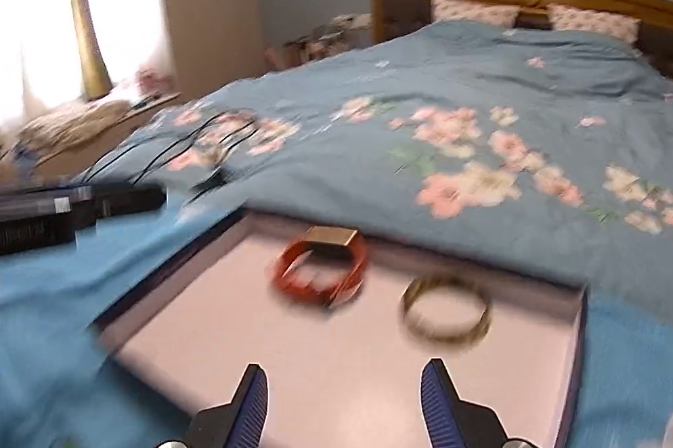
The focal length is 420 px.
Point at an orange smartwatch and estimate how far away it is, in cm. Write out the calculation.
Location: (326, 241)
Edge pixels: (277, 259), (364, 272)
Span in pixels = sqrt((364 - 277)**2 + (272 - 259)**2) = 88 px
Actual span ~ 7.0 cm
Distance = focal length * actual span / span in pixels = 420 * 7.0 / 88 = 33.4 cm
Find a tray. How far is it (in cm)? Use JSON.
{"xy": [345, 428], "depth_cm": 22.1}
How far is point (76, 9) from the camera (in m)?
1.715
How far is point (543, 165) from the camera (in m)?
0.657
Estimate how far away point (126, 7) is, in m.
1.962
